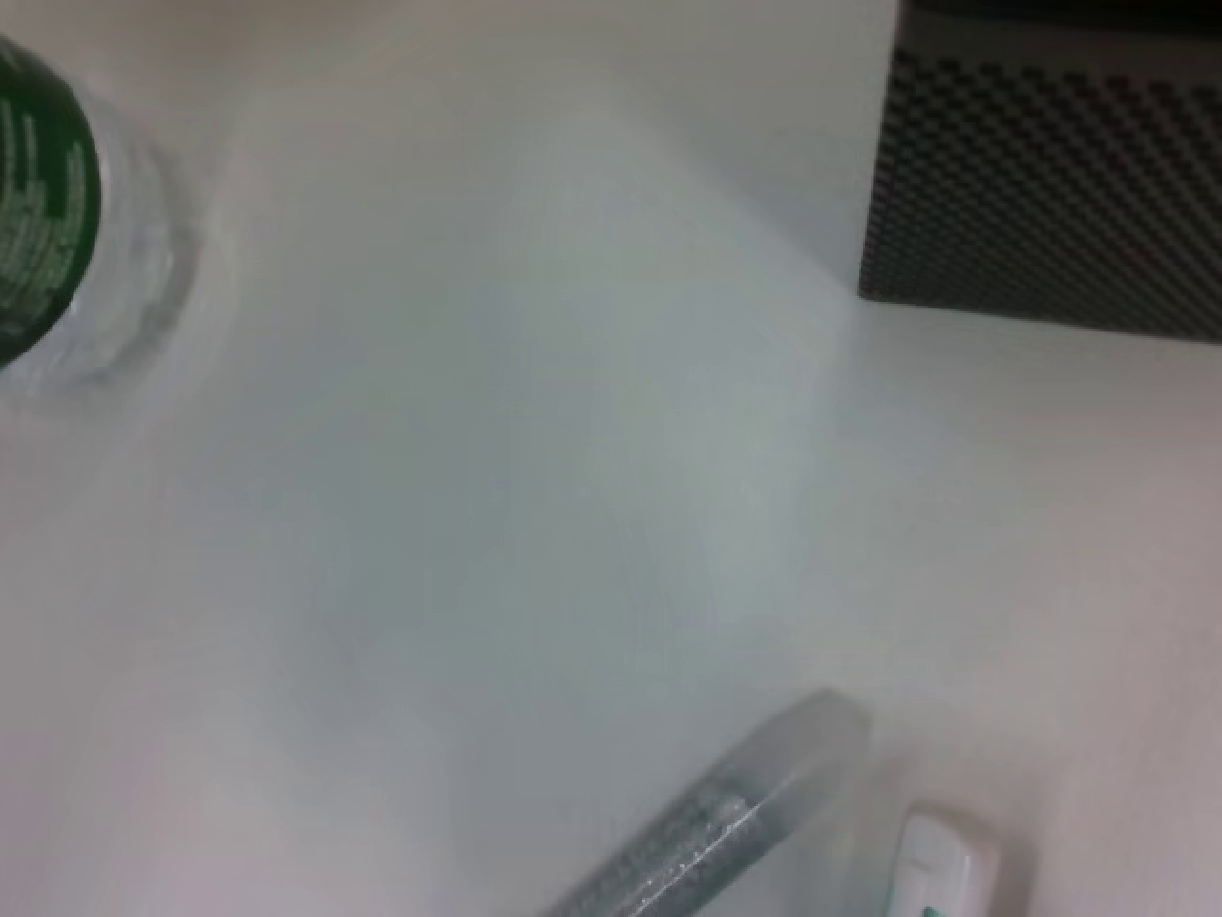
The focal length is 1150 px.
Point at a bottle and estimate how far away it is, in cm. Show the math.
Location: (86, 239)
Opposite edges: (86, 94), (86, 379)
Span in pixels = 379 − 94 = 285 px
True span ≈ 4.7 cm
Distance from the camera = focal length × true span / span in pixels = 1150 × 4.7 / 285 = 19.0 cm
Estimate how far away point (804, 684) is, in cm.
18.7
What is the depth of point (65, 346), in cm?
18.9
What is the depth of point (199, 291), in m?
0.209
